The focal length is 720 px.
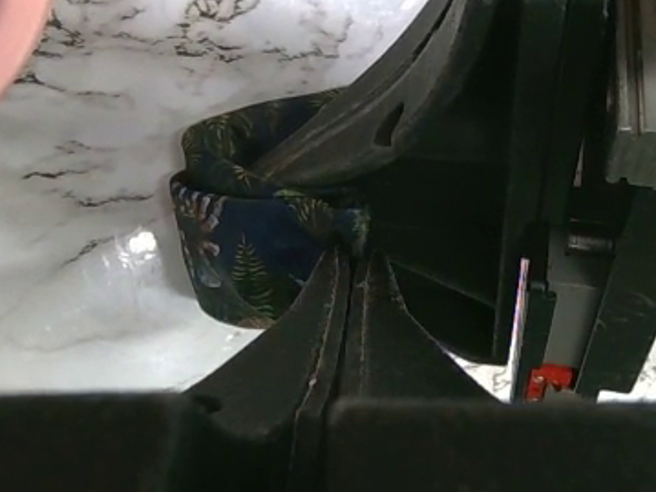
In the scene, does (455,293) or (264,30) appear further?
(264,30)

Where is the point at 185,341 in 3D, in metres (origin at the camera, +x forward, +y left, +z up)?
(0.200, 0.038, -0.025)

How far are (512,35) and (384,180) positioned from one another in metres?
0.051

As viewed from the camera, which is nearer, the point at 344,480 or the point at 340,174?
the point at 344,480

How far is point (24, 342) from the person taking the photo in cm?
17.8

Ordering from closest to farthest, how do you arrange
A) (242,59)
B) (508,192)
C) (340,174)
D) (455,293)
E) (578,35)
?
(578,35) → (508,192) → (340,174) → (455,293) → (242,59)

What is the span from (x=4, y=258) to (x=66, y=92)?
0.134ft

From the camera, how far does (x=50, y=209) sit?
173mm

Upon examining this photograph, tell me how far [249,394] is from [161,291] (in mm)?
118

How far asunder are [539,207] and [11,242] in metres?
0.121

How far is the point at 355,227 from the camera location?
0.471 feet

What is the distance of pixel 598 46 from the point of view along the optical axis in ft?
0.284

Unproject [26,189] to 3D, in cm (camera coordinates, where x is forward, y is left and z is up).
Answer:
(16.9, 6.9, 1.3)

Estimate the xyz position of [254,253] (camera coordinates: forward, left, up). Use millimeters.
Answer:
(158, 15, -1)

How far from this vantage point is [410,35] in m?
0.137

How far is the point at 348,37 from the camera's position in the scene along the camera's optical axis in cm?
20.2

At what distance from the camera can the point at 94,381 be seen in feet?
0.622

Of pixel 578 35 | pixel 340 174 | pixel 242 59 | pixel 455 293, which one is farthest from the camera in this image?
pixel 242 59

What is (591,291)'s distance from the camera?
11.4 centimetres

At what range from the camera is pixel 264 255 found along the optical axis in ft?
0.514

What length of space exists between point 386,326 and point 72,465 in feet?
0.233

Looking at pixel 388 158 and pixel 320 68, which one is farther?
pixel 320 68

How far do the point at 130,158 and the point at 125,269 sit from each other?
0.093ft
